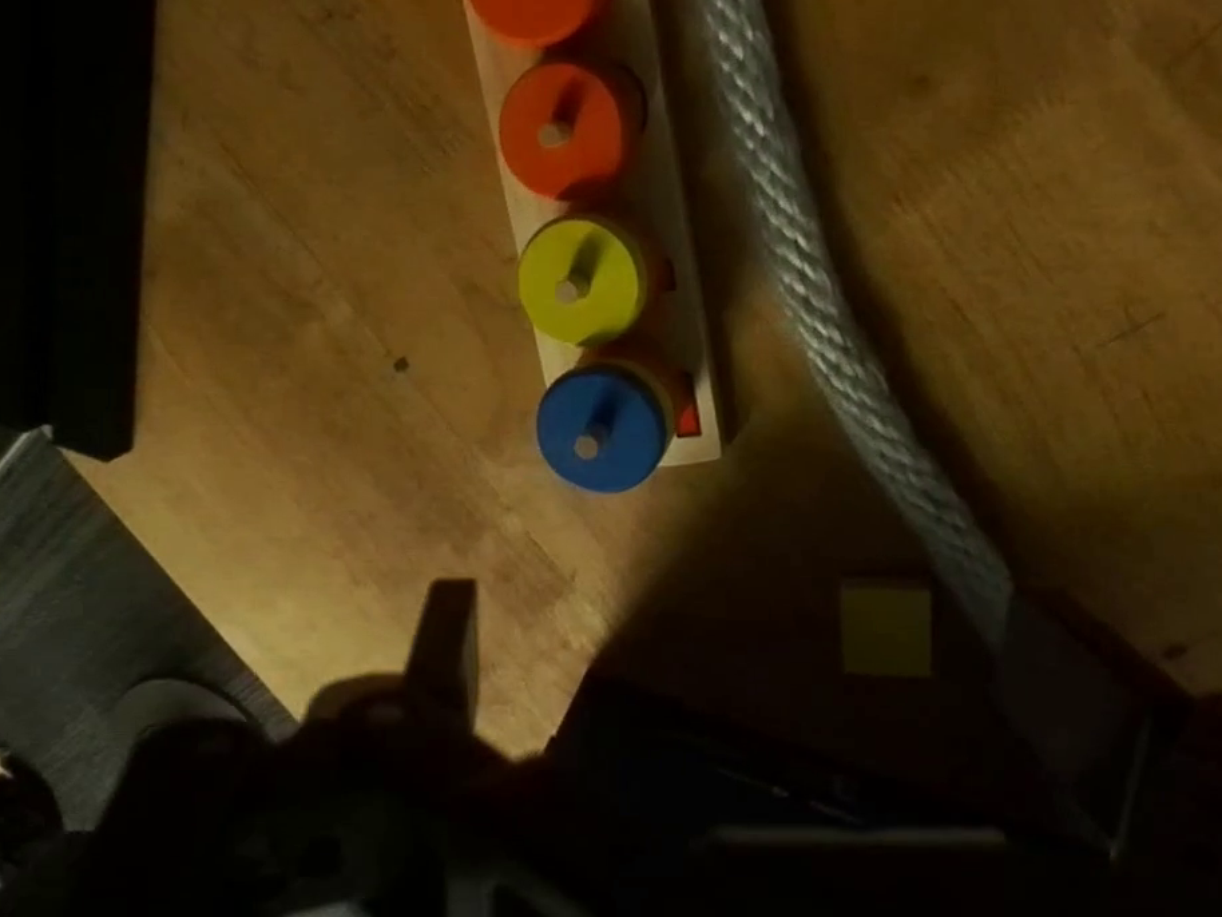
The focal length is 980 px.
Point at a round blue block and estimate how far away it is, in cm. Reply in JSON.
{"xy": [613, 423], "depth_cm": 27.3}
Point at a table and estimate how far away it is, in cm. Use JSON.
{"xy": [340, 268], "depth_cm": 33.5}
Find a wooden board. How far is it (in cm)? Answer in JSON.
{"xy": [695, 451], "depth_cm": 31.2}
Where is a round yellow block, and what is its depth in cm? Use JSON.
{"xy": [590, 278], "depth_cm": 27.0}
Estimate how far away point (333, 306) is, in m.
0.34
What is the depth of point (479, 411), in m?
0.34
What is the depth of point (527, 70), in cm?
28.4
